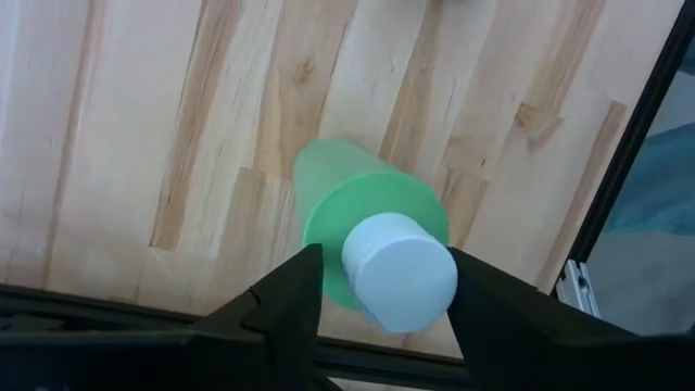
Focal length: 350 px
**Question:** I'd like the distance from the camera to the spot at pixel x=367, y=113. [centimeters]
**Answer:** Depth: 23.7 centimeters.

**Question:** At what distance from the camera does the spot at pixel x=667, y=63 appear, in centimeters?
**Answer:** I'd estimate 26.9 centimeters.

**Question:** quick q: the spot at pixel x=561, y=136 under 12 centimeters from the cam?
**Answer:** no

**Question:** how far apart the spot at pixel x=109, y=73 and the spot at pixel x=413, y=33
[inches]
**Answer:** I get 7.4 inches.

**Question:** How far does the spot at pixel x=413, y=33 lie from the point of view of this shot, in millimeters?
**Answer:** 229 millimeters, roughly.

